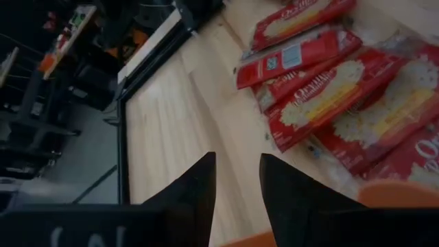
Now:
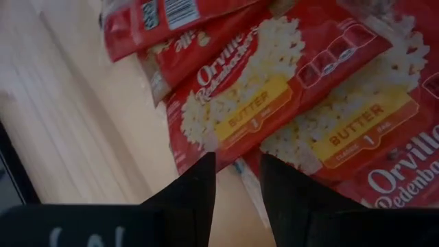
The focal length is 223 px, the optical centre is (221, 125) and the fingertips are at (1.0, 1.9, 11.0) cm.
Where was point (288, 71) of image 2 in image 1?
[355, 79]
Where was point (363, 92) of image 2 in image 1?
[404, 93]
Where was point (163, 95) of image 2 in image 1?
[268, 106]
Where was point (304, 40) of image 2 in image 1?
[365, 65]
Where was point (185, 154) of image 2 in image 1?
[282, 132]
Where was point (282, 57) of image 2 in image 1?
[351, 75]
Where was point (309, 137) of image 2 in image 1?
[369, 122]
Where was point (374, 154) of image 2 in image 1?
[416, 126]
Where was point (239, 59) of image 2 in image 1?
[323, 82]
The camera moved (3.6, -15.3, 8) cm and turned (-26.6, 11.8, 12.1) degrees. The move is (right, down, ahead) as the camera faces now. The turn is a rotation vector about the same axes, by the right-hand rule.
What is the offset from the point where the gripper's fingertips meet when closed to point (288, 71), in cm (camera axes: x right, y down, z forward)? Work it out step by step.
In image 1: (355, 79)
Lens distortion: small
Without the rotation = (355, 79) rotated by (26.6, -11.8, -12.1) degrees = (298, -67)
Disparity in y = -67 - 71 = -138 px
Pixels from centre = -67 - 125 = -192 px
Depth = (focal length * move down - pixels from centre * move ahead) / disparity = (223 * (-15.3) - (-192) * 8) / (-138) = (-3411.9 - (-1536)) / (-138) = -1875.9 / (-138) = 13.6 cm
Right of the camera = (x - centre x) * depth / focal length = (288 - 221) * 13.6 / 223 = 4.1 cm
Down from the camera = (y - centre y) * depth / focal length = (71 - 125) * 13.6 / 223 = -3.3 cm
Offset = (right, down, depth) - fingertips = (4.1, -3.3, 13.6) - (1.0, 1.9, 11.0) = (3.1, -5.2, 2.6) cm
If I closed now, would that point be between the fingertips? no
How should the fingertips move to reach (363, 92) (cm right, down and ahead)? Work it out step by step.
In image 1: (404, 93)
Lens distortion: small
Without the rotation = (404, 93) rotated by (26.6, -11.8, -12.1) degrees = (346, -55)
Disparity in y = -55 - 92 = -147 px
Pixels from centre = -55 - 125 = -180 px
Depth = (focal length * move down - pixels from centre * move ahead) / disparity = (223 * (-15.3) - (-180) * 8) / (-147) = (-3411.9 - (-1440)) / (-147) = -1971.9 / (-147) = 13.4 cm
Right of the camera ≈ 8.7 cm
Down from the camera ≈ -2.0 cm
Offset = (right, down, depth) - fingertips = (8.7, -2.0, 13.4) - (1.0, 1.9, 11.0) = (7.7, -3.9, 2.4) cm
If I closed now, would that point be between the fingertips? no
